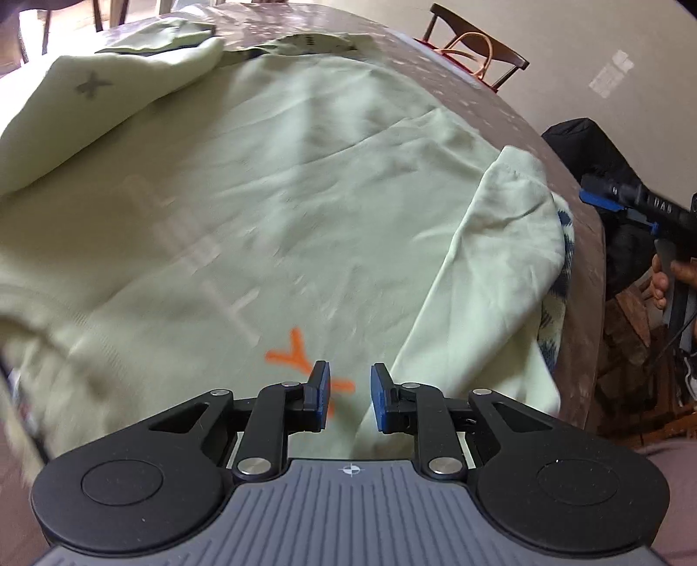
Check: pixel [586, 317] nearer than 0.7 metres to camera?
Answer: yes
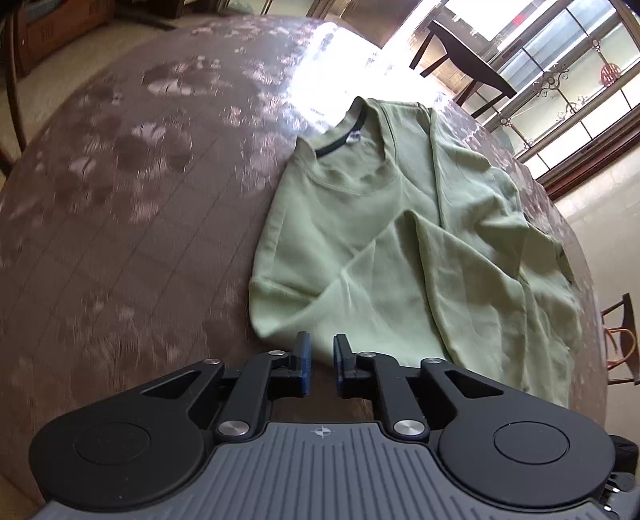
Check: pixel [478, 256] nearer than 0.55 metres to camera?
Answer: yes
